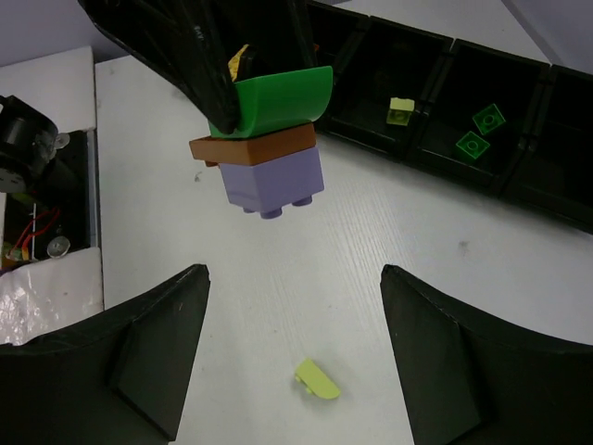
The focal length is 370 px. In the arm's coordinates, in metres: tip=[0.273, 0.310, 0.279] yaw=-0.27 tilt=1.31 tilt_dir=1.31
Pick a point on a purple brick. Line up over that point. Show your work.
Purple brick: at (272, 182)
Spot straight below the gripper: (307, 351)
Gap right in the picture ≈ -0.007 m
Gap up in the picture ≈ 0.028 m
Picture right, in the arm's axes = (cos(yaw), sin(yaw)) = (cos(-0.27), sin(-0.27)) = (0.964, -0.267)
Picture up, in the arm's axes = (-sin(yaw), cos(yaw)) = (0.267, 0.964)
Move = gap right · picture right + gap up · picture up = -0.007 · (0.964, -0.267) + 0.028 · (0.267, 0.964) = (0.001, 0.029) m
New position = tip + move = (0.273, 0.310) + (0.001, 0.029) = (0.274, 0.339) m
Distance to move = √(0.001² + 0.029²) = 0.029 m
Already lined up (within 0.02 m)? 0.029 ≥ 0.02, so no
